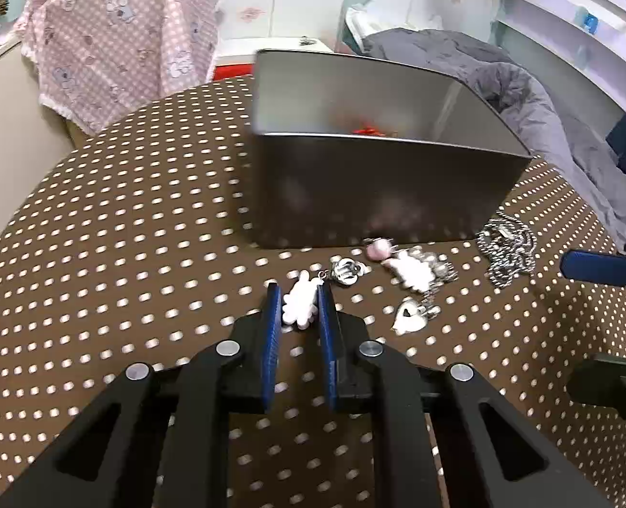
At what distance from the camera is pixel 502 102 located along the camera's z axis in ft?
2.66

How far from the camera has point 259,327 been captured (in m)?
0.09

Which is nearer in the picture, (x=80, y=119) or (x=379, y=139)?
(x=379, y=139)

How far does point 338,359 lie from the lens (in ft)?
0.26

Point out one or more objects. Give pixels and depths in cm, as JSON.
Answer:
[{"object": "white flower-shaped charm", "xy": [298, 304], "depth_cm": 12.9}, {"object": "grey metal box", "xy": [375, 191], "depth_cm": 12.2}, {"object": "silver crown charm", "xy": [347, 271], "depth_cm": 14.3}, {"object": "brown dotted cloth", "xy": [130, 259], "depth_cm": 13.0}, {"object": "pink patterned cloth", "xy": [120, 42], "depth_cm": 52.1}, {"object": "heart pendant", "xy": [409, 322], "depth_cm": 13.3}]

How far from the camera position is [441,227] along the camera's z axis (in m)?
0.15

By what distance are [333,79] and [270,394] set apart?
172mm

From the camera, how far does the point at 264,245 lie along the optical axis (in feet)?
0.47

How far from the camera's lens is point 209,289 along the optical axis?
0.13m

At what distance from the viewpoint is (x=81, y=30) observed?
1.439 ft

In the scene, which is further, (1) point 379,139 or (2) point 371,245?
(2) point 371,245

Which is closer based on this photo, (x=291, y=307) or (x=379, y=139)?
(x=379, y=139)

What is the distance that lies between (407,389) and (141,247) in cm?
13.6

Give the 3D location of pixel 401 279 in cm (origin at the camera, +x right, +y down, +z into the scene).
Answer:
(4.4, 1.3, 14.3)

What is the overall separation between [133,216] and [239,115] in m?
0.12

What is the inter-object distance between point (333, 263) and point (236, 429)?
9.0 centimetres

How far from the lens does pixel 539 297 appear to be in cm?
15.1

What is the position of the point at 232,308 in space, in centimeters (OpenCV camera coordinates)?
(-3.5, 2.5, 12.7)
